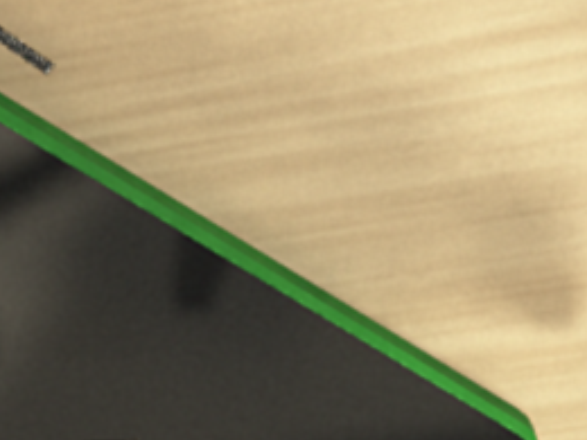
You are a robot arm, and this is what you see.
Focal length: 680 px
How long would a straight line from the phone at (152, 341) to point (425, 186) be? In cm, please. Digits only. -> 6.6
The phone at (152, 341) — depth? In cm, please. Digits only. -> 15.1
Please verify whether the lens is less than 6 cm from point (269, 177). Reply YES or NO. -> NO.
